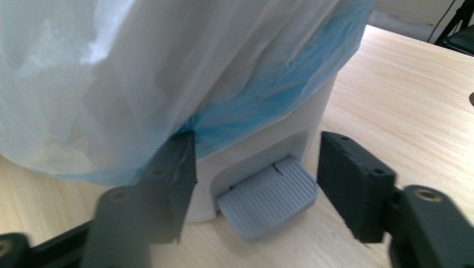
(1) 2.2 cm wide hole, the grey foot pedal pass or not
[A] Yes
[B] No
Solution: [B] No
